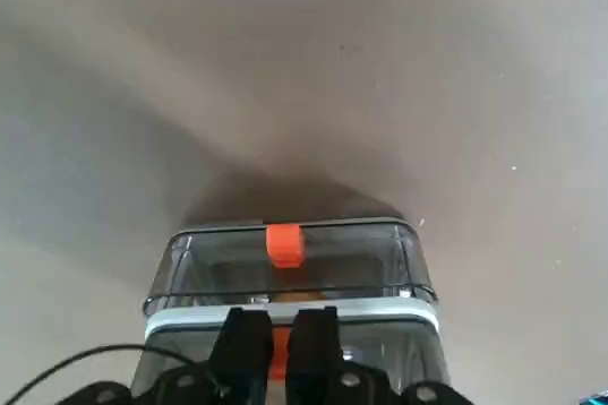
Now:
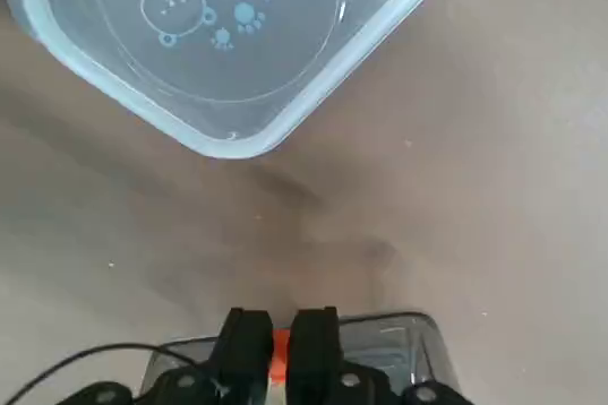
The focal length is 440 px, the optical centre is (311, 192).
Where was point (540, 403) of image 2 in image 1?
[574, 311]
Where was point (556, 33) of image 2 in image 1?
out of view
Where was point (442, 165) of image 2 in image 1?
out of view
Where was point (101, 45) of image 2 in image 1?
out of view
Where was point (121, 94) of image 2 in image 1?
out of view
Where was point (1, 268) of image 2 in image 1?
out of view
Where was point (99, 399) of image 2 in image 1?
on the gripper
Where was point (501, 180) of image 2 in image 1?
out of view
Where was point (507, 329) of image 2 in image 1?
[544, 196]
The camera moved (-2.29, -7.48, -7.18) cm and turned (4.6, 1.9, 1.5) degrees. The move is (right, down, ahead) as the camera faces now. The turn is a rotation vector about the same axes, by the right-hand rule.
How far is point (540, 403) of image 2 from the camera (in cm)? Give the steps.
In image 1: (574, 311)
Lens distortion: small
Corrected for the turn = (574, 311) rotated by (-4.6, -1.9, -1.5) degrees = (564, 340)
Shift in y = 340 - 403 = -63 px
Pixels from centre = 340 - 192 = 148 px
Depth = (focal length · move down - pixels from centre · move ahead) / shift = (440 · (-7.48) - 148 · (-7.18)) / (-63) = (-3291.2 - (-1062.64)) / (-63) = -2228.56 / (-63) = 35.4 cm
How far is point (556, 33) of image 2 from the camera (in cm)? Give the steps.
In image 1: out of view, so can't triangulate
Depth ≈ 17.4 cm
